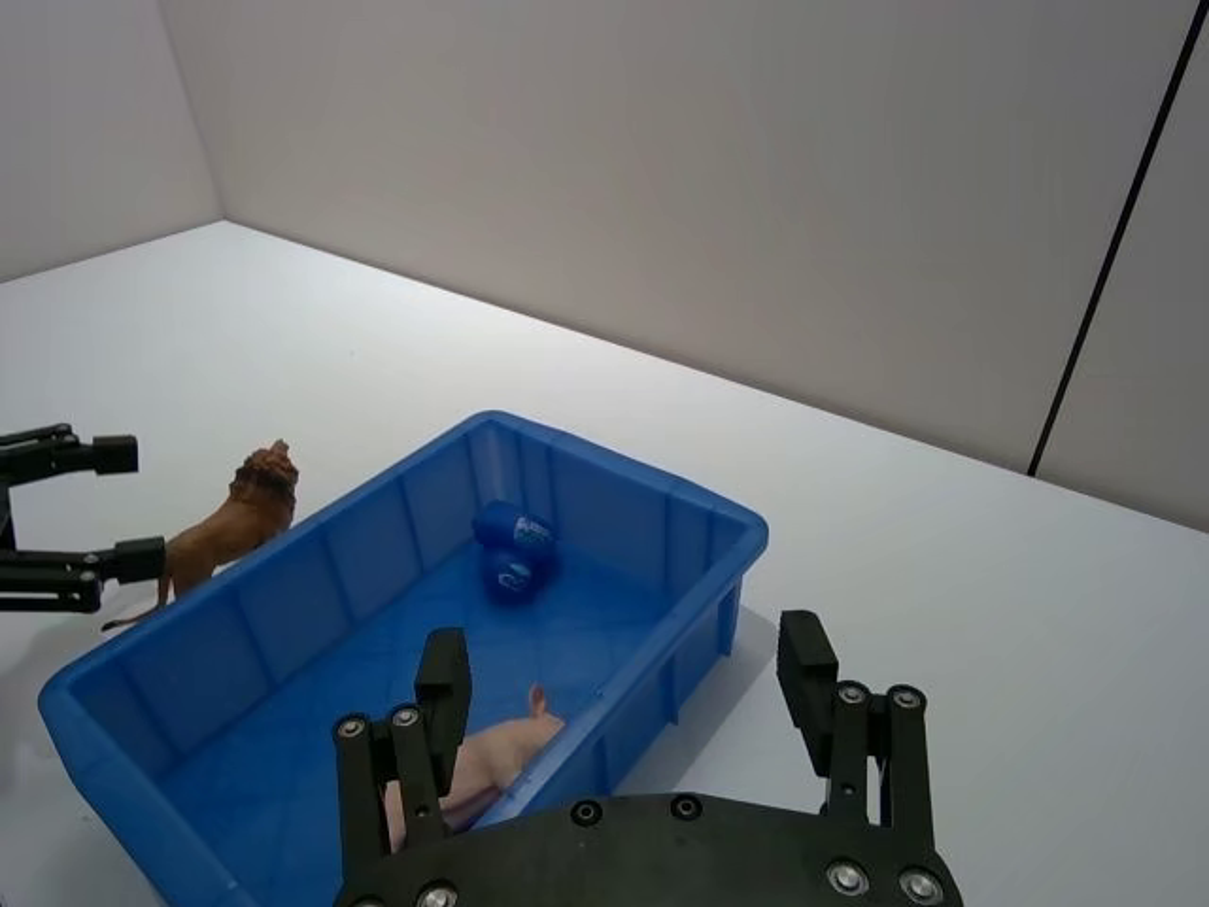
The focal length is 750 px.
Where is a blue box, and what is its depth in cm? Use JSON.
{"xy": [191, 728], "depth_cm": 31.7}
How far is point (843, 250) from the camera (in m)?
0.485
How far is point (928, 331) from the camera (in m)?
0.475
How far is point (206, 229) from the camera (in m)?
0.913
